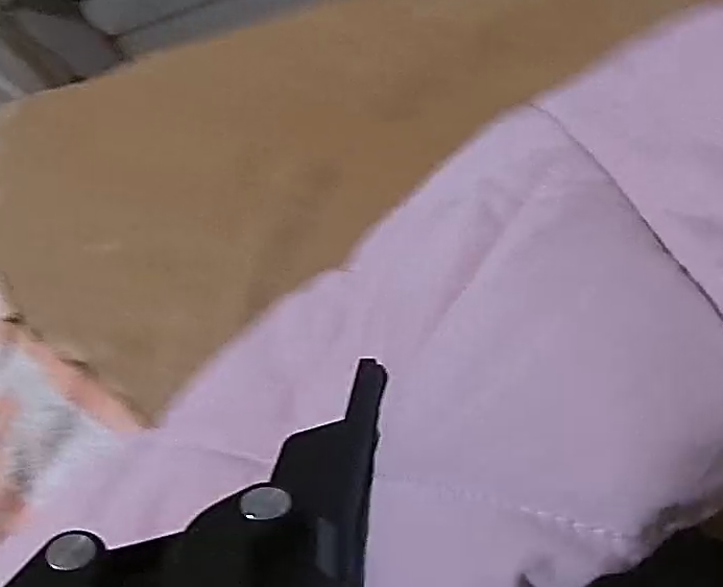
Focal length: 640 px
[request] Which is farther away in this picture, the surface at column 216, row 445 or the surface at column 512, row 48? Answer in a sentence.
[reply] The surface at column 512, row 48 is deeper.
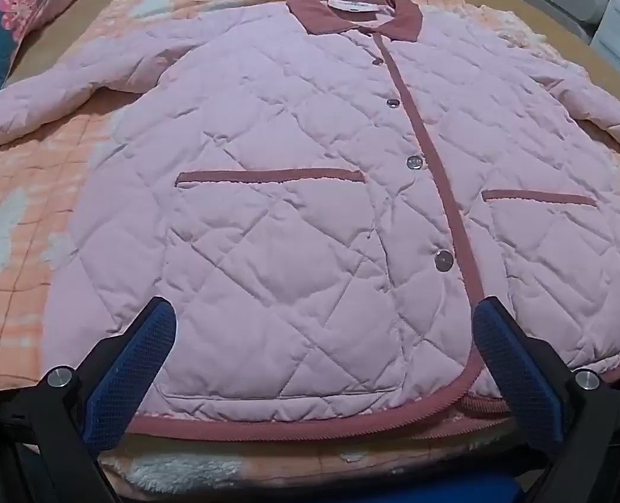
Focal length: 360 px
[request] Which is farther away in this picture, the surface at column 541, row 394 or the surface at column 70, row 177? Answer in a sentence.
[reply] The surface at column 70, row 177 is deeper.
